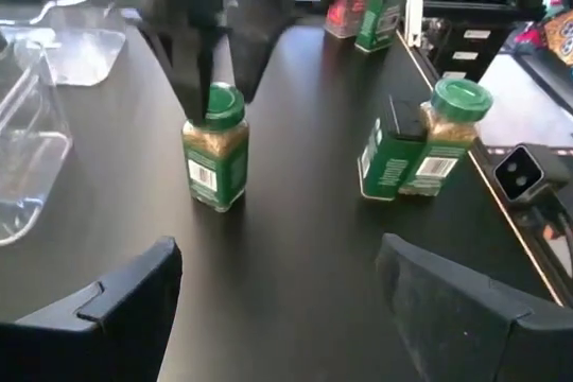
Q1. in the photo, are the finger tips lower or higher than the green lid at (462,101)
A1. lower

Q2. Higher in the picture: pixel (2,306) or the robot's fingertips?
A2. the robot's fingertips

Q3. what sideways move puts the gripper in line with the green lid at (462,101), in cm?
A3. right: 15.7 cm

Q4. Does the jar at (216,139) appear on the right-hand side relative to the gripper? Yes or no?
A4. no

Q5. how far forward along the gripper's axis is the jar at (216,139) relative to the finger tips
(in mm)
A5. approximately 155 mm

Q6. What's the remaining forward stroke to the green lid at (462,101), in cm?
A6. approximately 17.9 cm

